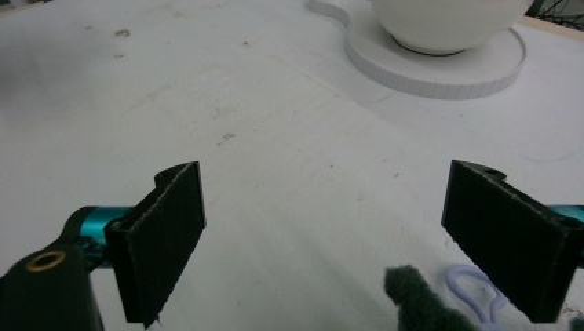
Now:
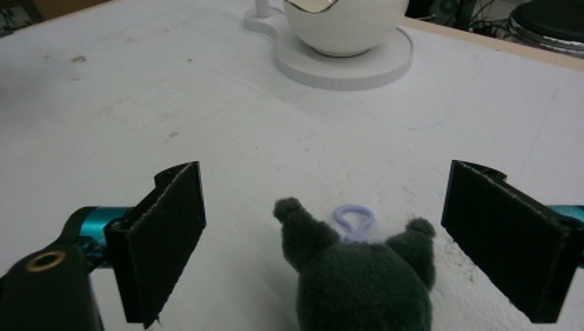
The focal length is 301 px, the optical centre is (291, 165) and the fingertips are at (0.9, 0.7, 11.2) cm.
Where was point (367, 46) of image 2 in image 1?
[466, 44]
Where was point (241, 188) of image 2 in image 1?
[314, 220]
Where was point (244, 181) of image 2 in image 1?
[317, 210]
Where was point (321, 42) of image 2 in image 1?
[409, 33]
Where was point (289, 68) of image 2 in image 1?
[367, 63]
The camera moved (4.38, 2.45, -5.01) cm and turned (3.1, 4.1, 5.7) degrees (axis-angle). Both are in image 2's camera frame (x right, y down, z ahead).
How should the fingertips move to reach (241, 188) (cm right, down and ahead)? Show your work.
In image 1: (314, 220)
Lens distortion: small
Corrected for the turn = (314, 220) rotated by (-3.1, -4.1, -5.7) degrees = (299, 235)
Disparity in x = 299 − 241 = 58 px
Pixels from centre = 299 − 291 = 8 px
Depth = (focal length × move right − pixels from centre × move ahead) ÷ disparity = (301 × 4.38 − 8 × (-5.01)) ÷ 58 = (1318.38 − (-40.08)) ÷ 58 = 1358.46 ÷ 58 = 23.4 cm
Right of the camera = (x − centre x) × depth ÷ focal length = (241 − 291) × 23.4 ÷ 301 = -3.9 cm
Down from the camera = (y − centre y) × depth ÷ focal length = (188 − 165) × 23.4 ÷ 301 = 1.8 cm
Offset = (right, down, depth) − fingertips = (-3.9, 1.8, 23.4) − (0.9, 0.7, 11.2) = (-4.8, 1.1, 12.2) cm
Between the fingers? no
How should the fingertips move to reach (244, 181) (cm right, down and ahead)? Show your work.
In image 1: (317, 210)
Lens distortion: small
Corrected for the turn = (317, 210) rotated by (-3.1, -4.1, -5.7) degrees = (301, 225)
Disparity in x = 301 − 244 = 57 px
Pixels from centre = 301 − 291 = 10 px
Depth = (focal length × move right − pixels from centre × move ahead) ÷ disparity = (301 × 4.38 − 10 × (-5.01)) ÷ 57 = (1318.38 − (-50.1)) ÷ 57 = 1368.48 ÷ 57 = 24.0 cm
Right of the camera = (x − centre x) × depth ÷ focal length = (244 − 291) × 24.0 ÷ 301 = -3.7 cm
Down from the camera = (y − centre y) × depth ÷ focal length = (181 − 165) × 24.0 ÷ 301 = 1.3 cm
Offset = (right, down, depth) − fingertips = (-3.7, 1.3, 24.0) − (0.9, 0.7, 11.2) = (-4.6, 0.6, 12.8) cm
Between the fingers? no
